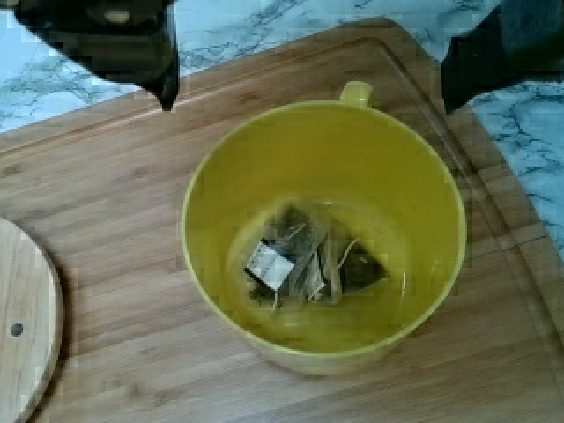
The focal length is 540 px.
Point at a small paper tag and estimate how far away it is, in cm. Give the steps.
Location: (268, 267)
Edges: (252, 254), (286, 278)
Size in the image = √((286 − 252)² + (278 − 254)²) = 42 px
Real size ≈ 2.0 cm
Distance = focal length × real size ÷ size in the image = 540 × 2.0 ÷ 42 = 25.7 cm
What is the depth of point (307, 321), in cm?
26.8
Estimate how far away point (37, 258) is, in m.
0.29
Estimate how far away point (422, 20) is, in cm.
36.1
